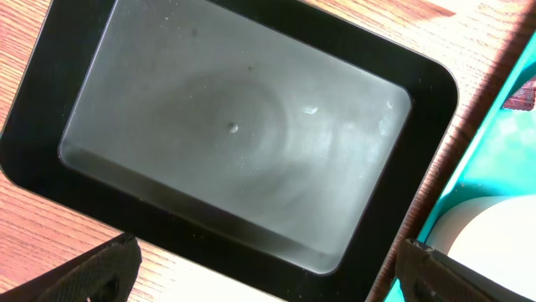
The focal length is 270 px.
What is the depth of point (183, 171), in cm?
22.5
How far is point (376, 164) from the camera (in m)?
0.221
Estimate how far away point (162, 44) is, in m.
0.220
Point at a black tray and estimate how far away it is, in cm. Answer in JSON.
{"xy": [209, 231], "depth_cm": 22.5}
